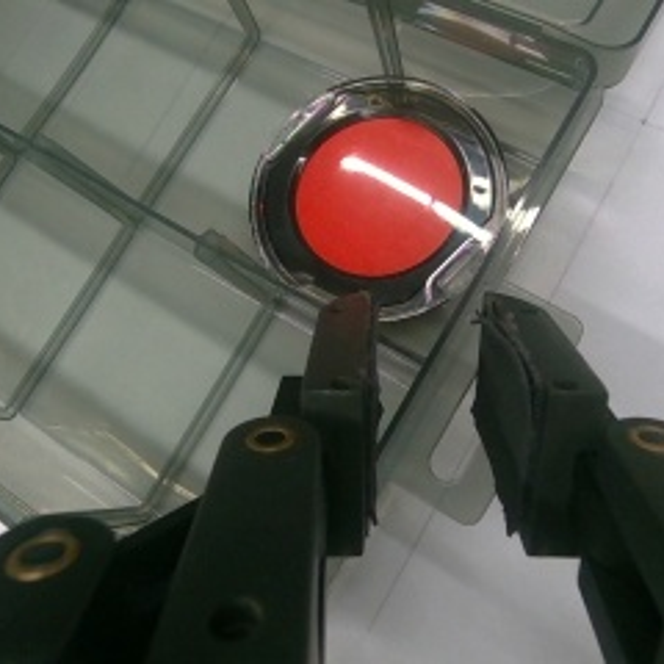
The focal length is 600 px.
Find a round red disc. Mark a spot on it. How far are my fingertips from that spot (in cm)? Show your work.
Where the fingertips would meet: pixel (428, 366), depth ≈ 11.2 cm
Round red disc: pixel (380, 175), depth ≈ 13.9 cm
Ahead = object depth - fingertip depth = 13.9 - 11.2 = 2.7 cm
Right of the fingertips ≈ -0.9 cm
Down from the fingertips ≈ -4.3 cm
Straight-line distance = √(ahead² + right² + down²) = √(2.7² + (-0.9)² + (-4.3)²) = 5.2 cm
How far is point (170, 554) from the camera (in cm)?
6.6
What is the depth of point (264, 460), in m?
0.07
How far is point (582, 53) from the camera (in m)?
0.11
